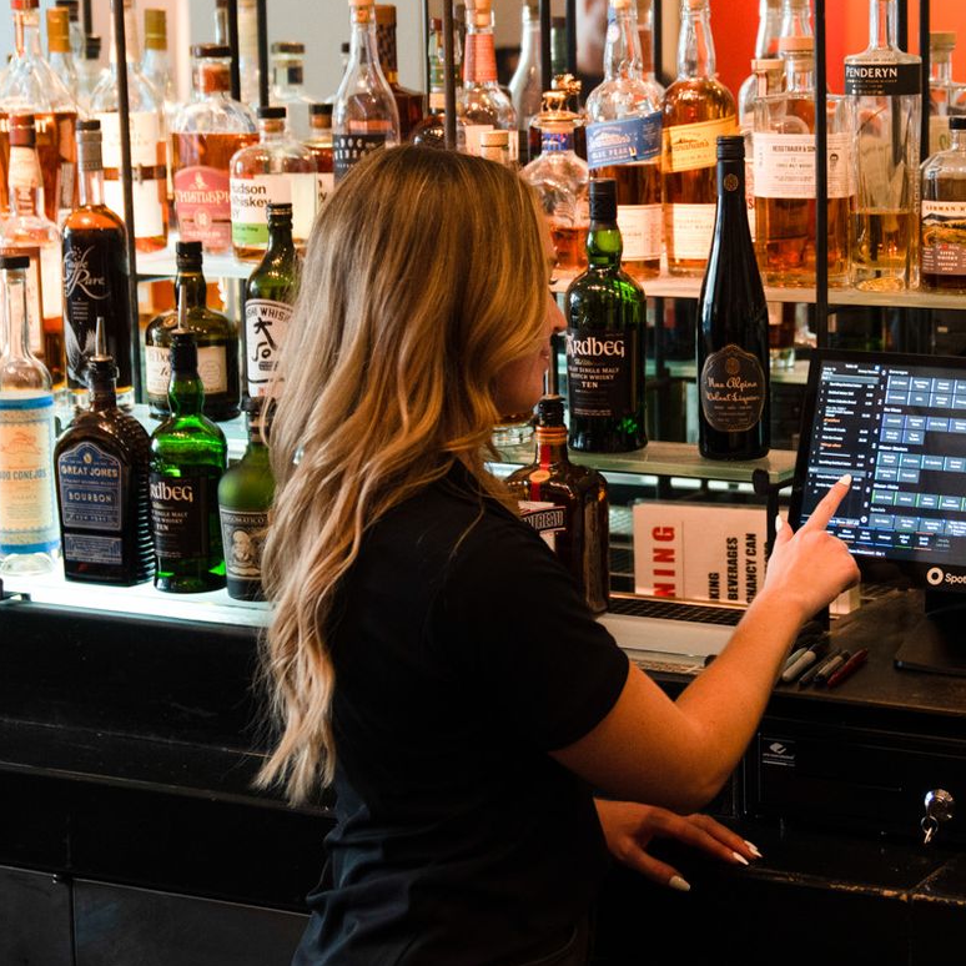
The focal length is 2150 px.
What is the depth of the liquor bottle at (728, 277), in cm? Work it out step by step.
Edges: (734, 136), (732, 460)
True size ~ 39.5 cm
Size in pixels = sqrt((734 - 732)**2 + (460 - 136)**2) = 324 px
Distance from the camera = focal length * true size / size in pixels = 2150 * 39.5 / 324 = 262.1 cm
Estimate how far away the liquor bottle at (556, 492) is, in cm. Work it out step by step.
Edges: (547, 397), (597, 614)
True size ~ 27.2 cm
Size in pixels = sqrt((597 - 547)**2 + (614 - 397)**2) = 223 px
Distance from the camera = focal length * true size / size in pixels = 2150 * 27.2 / 223 = 262.2 cm
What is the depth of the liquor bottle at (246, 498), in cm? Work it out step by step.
Edges: (252, 396), (252, 601)
True size ~ 26.5 cm
Size in pixels = 601 - 396 = 205 px
Distance from the camera = focal length * true size / size in pixels = 2150 * 26.5 / 205 = 277.9 cm
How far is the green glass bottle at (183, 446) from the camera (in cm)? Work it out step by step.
Edges: (186, 331), (186, 592)
True size ~ 34.3 cm
Size in pixels = 592 - 331 = 261 px
Distance from the camera = focal length * true size / size in pixels = 2150 * 34.3 / 261 = 282.5 cm
